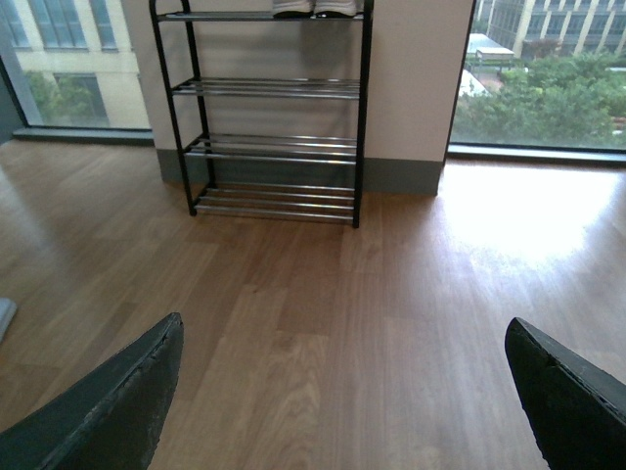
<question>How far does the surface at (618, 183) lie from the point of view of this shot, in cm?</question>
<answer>Somewhere near 141.0cm.</answer>
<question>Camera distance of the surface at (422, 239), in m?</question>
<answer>Its depth is about 1.078m.</answer>
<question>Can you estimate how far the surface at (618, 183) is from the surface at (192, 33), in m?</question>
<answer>Best guess: 1.546m.</answer>
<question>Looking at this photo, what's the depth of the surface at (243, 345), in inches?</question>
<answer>The surface at (243, 345) sits about 29.3in away.</answer>
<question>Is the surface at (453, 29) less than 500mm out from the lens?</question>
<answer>no</answer>
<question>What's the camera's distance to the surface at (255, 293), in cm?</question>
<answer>The surface at (255, 293) sits about 87.1cm away.</answer>
